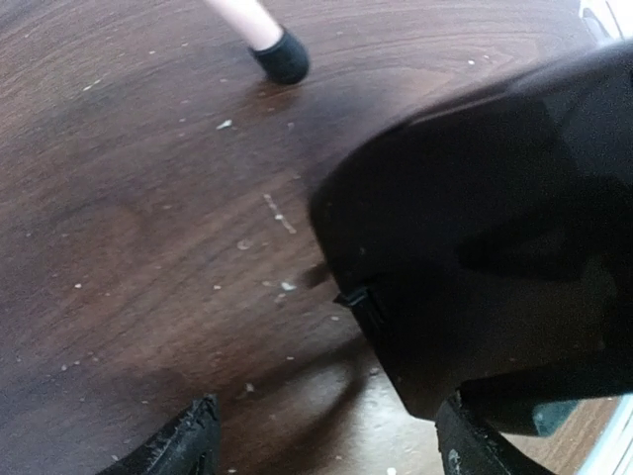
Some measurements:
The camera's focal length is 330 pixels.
does the camera sit more than 30 cm from pixel <273, 350>
no
Distance of pixel <432, 66> from the lens? Tell me briefly.
From the viewpoint of this photo, pixel <432, 66> is 16.6 cm away.
closer to camera: pixel <288, 136> or pixel <551, 414>? Tell me briefly.
Between pixel <288, 136> and pixel <551, 414>, the one closer to the camera is pixel <551, 414>.
What's the camera depth reading for pixel <457, 283>? Tell me briefly.
The camera sees pixel <457, 283> at a depth of 8.3 cm.
